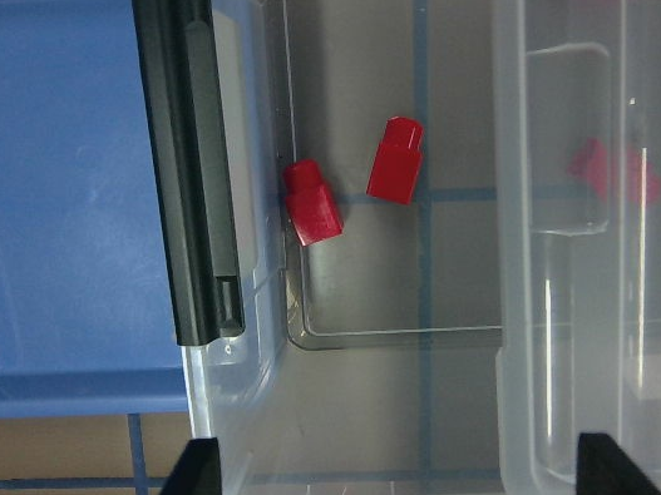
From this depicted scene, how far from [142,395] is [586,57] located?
42.0 cm

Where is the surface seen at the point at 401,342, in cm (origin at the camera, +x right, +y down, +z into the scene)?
(5.7, 7.5, 46.0)

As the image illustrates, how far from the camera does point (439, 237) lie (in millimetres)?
442

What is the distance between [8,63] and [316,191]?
243mm

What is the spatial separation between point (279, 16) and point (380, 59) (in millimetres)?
78

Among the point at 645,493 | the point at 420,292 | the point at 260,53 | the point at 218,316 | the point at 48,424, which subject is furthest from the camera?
the point at 48,424

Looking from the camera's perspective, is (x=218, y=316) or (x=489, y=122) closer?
(x=218, y=316)

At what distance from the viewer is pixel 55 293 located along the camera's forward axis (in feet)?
1.522

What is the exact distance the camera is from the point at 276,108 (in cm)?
42.5

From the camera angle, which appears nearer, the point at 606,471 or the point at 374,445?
the point at 606,471

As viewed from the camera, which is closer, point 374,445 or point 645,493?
point 645,493

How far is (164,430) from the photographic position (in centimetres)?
48.9

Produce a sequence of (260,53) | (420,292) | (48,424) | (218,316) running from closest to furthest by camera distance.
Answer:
1. (218,316)
2. (260,53)
3. (420,292)
4. (48,424)

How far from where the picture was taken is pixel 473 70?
415 mm

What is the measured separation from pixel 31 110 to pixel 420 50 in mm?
287

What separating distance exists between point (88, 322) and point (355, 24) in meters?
0.308

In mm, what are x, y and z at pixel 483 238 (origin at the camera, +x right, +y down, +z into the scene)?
(117, -7, 441)

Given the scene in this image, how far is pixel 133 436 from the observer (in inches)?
19.35

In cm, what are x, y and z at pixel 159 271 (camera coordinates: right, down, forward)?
(-13.2, 1.8, 45.7)

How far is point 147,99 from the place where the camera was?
0.845 feet

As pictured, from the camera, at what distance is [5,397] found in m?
0.471

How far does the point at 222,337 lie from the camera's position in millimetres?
313

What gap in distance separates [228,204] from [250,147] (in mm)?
116
